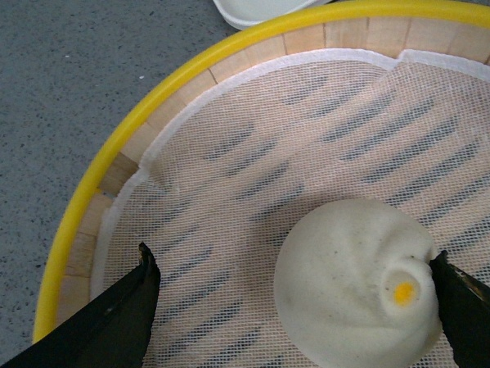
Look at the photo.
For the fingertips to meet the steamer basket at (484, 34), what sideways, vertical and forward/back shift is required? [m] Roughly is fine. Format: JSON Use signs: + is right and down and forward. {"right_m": 0.07, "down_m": -0.06, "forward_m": 0.05}
